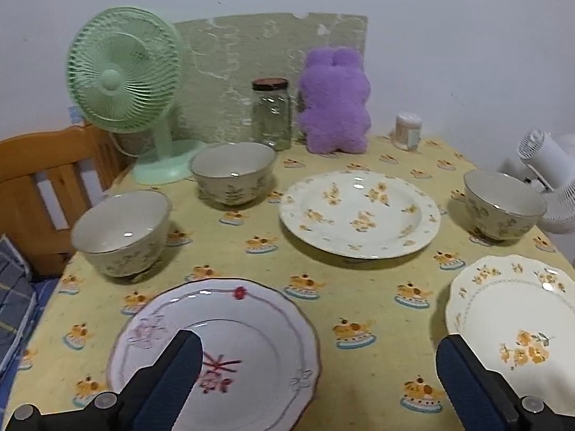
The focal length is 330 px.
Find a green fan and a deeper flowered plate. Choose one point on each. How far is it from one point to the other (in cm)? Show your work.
Green fan: at (125, 56), depth ≈ 34.4 cm
Deeper flowered plate: at (369, 216), depth ≈ 44.4 cm
Offset across the image ≈ 41.3 cm
Depth offset = 44.4 - 34.4 = 10.0 cm
Total distance = √(offset across the image² + depth offset²) = √(41.3² + 10.0²) = 42.5 cm
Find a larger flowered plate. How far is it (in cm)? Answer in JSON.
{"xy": [255, 387], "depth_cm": 24.2}
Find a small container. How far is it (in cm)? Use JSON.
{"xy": [272, 108], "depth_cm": 56.0}
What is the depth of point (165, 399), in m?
0.078
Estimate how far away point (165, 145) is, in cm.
54.9
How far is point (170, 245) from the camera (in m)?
0.391
